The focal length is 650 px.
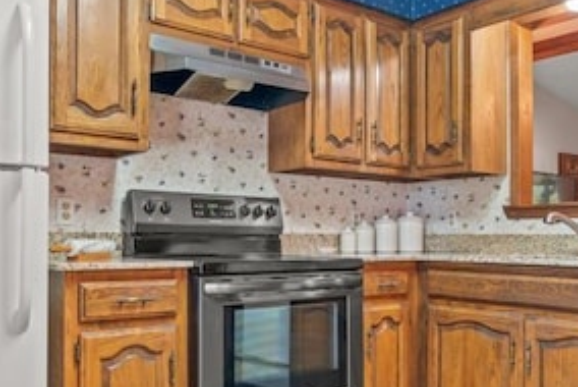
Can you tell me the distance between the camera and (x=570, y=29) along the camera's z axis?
3.33 meters

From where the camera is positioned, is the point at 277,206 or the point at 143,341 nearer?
the point at 143,341

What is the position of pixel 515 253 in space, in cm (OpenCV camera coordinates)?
(113, 30, 321)

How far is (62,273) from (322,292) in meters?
1.01

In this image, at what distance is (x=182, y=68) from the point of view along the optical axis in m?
2.55

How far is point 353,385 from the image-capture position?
267 cm

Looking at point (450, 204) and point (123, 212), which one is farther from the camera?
point (450, 204)

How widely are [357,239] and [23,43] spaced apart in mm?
2072

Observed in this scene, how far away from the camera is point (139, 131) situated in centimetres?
253

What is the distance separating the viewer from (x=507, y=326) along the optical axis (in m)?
2.60

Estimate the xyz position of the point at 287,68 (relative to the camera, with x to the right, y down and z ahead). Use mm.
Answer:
(-1, -536, 2864)

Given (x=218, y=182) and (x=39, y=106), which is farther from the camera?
(x=218, y=182)

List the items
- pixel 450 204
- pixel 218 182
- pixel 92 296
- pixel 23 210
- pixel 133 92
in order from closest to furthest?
1. pixel 23 210
2. pixel 92 296
3. pixel 133 92
4. pixel 218 182
5. pixel 450 204

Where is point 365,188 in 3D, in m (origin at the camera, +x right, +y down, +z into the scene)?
(0.43, -0.02, 3.64)

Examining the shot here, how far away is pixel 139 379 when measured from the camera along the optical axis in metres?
2.16

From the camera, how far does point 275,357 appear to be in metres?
2.46

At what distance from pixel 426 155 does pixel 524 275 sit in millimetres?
1017

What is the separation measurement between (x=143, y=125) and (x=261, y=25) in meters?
0.74

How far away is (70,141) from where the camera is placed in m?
2.38

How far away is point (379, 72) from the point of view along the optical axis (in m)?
3.36

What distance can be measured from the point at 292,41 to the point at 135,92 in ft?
2.71

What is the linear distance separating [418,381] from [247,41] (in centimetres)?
172

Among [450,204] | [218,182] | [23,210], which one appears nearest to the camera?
[23,210]
